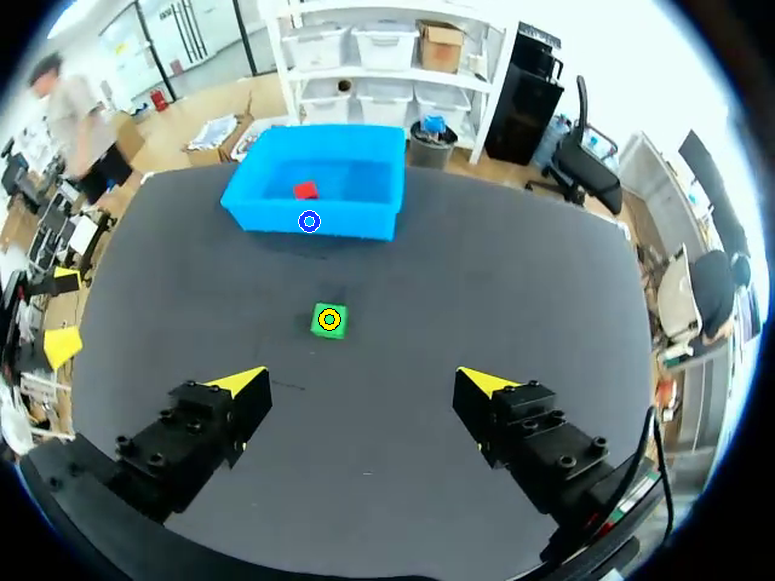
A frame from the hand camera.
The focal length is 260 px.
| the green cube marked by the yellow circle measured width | 0.037 m. |
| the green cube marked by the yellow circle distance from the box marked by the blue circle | 0.125 m. |
